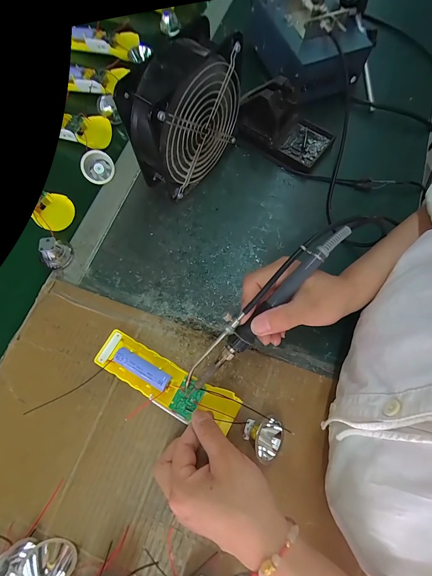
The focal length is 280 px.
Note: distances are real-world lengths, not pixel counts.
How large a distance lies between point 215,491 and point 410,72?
1.984ft

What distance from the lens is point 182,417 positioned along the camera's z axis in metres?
0.276

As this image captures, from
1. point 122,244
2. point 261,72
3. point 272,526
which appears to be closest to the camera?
point 272,526

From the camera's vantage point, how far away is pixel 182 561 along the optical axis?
0.856 ft

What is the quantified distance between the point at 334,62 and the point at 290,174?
132 mm

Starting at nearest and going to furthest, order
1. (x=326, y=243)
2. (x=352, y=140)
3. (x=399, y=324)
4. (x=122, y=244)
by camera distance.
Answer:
(x=399, y=324) → (x=326, y=243) → (x=122, y=244) → (x=352, y=140)

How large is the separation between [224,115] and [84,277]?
25.9 centimetres

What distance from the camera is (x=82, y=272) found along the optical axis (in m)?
0.351

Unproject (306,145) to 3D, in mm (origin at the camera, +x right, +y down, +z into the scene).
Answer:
(129, -204, 399)

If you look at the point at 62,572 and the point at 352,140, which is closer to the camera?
the point at 62,572

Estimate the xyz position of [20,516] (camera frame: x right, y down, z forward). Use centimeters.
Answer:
(-18.8, 22.0, 27.0)

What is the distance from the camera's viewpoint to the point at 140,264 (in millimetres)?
359

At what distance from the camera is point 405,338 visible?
20.6 cm

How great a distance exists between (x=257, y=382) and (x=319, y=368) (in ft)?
0.243

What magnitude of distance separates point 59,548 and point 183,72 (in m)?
0.450

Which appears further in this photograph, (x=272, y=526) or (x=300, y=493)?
(x=300, y=493)

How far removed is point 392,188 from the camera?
38.1 centimetres

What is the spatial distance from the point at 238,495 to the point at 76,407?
0.196 metres

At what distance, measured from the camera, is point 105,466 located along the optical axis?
28.6 centimetres

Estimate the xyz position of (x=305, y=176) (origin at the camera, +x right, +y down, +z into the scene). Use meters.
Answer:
(0.126, -0.157, 0.393)

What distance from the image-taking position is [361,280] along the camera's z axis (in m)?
0.270

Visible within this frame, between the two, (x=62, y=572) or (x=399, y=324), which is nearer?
(x=399, y=324)

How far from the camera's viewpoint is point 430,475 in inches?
6.54
